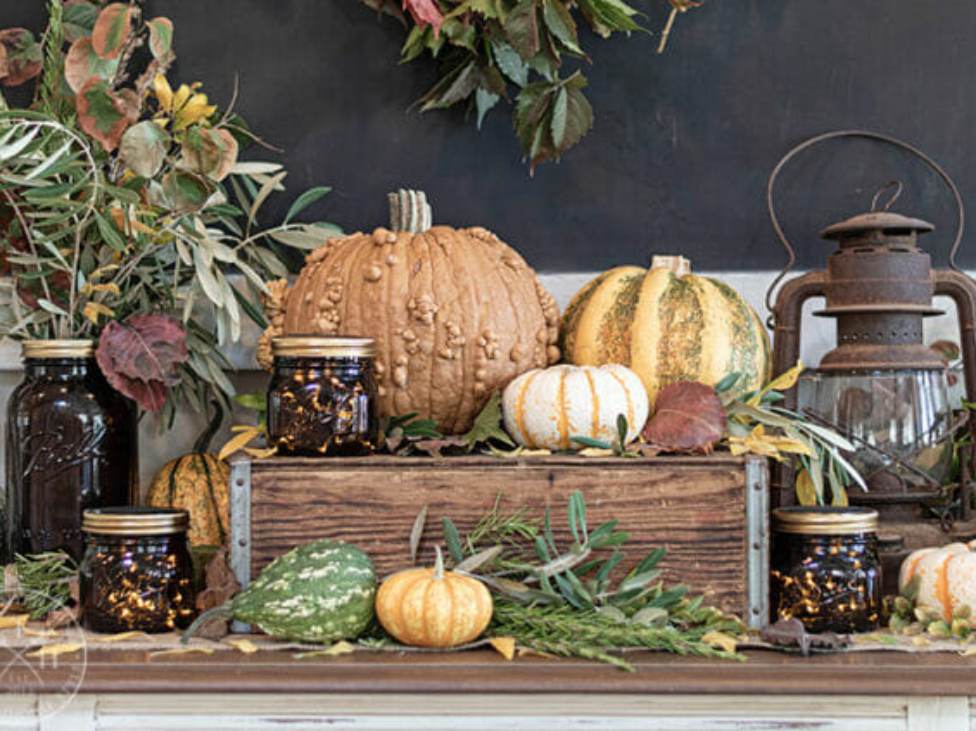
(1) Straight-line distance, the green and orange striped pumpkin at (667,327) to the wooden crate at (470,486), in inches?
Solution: 8.8 inches.
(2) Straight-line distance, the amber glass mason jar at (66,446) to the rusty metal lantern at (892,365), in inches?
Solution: 26.4 inches.
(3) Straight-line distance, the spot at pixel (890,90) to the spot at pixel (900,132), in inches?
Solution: 1.6 inches.
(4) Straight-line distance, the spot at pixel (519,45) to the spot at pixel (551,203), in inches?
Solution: 6.2 inches.
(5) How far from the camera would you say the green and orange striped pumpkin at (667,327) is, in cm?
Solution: 123.6 centimeters.
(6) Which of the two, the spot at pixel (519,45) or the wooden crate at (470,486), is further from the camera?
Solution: The spot at pixel (519,45).
